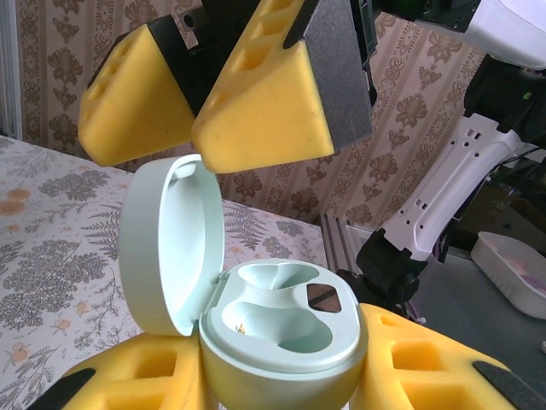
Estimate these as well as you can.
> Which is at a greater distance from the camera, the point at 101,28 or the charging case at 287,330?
It's the point at 101,28.
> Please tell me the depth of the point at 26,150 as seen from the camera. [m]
It's roughly 0.651 metres from the lens.
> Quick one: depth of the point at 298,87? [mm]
88 millimetres or so.
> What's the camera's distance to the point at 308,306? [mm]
Depth: 79 millimetres.
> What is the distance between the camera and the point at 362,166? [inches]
The point at 362,166 sits about 29.6 inches away.
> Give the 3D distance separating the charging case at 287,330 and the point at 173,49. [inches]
It's about 5.6 inches.
